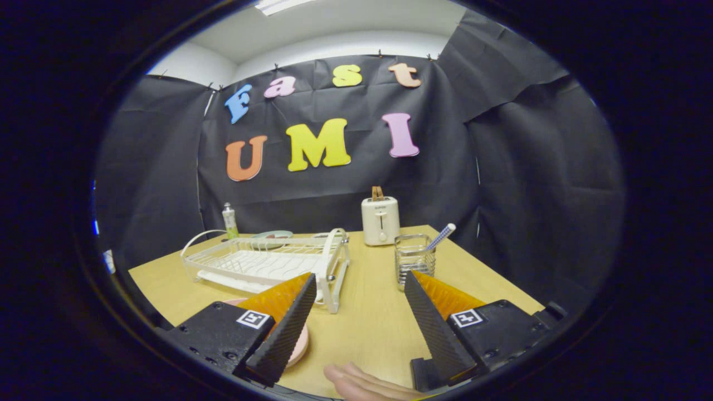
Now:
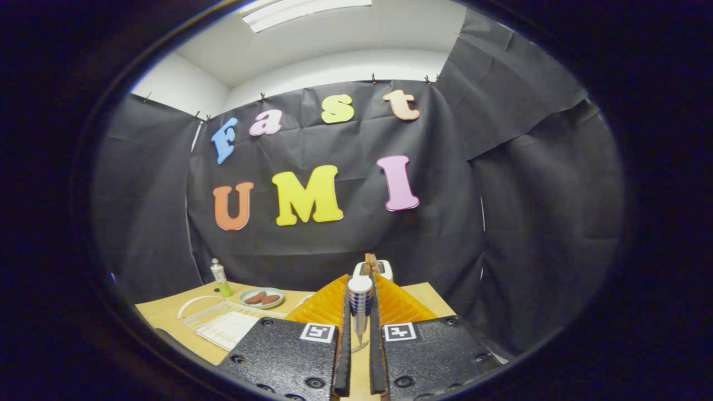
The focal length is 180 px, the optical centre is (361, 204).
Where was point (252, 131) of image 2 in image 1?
[266, 94]
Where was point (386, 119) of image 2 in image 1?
[390, 85]
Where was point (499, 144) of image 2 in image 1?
[490, 108]
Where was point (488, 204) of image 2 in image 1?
[481, 159]
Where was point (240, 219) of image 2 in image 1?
[252, 169]
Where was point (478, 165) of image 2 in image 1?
[473, 127]
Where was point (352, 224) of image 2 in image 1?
[359, 168]
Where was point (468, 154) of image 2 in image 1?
[464, 117]
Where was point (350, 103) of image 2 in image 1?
[358, 72]
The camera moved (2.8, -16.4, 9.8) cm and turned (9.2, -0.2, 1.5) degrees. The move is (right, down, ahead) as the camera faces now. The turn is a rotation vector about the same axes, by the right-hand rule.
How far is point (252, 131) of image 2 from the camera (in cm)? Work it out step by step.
Same point in image 1: (266, 94)
Lens distortion: too large to triangulate
Estimated depth ≈ 87.3 cm
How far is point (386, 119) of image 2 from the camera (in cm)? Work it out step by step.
Same point in image 1: (390, 85)
Lens distortion: too large to triangulate
Estimated depth ≈ 87.6 cm
